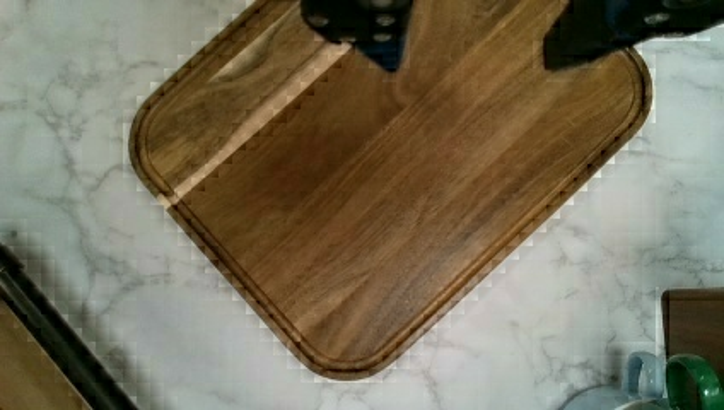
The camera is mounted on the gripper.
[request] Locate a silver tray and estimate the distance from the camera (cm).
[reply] I don't see a silver tray.
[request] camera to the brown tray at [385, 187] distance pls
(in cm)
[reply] 44.8 centimetres
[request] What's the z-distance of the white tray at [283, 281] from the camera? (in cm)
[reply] The camera can't see the white tray from here.
